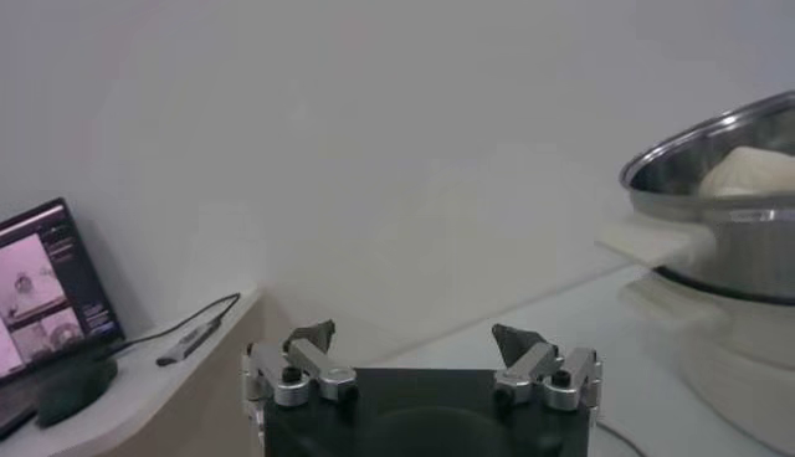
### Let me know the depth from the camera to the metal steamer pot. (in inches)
10.3 in.

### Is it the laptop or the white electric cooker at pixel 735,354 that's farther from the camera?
The laptop.

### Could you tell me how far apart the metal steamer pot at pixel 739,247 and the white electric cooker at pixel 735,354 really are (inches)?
4.0 in.

